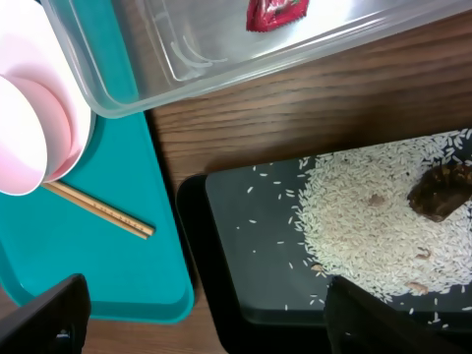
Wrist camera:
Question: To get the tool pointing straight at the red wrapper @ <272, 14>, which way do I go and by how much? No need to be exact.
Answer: right: 45mm, up: 82mm

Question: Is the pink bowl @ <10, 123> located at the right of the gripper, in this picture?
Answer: no

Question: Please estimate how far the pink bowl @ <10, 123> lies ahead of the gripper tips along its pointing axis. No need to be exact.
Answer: ~264mm

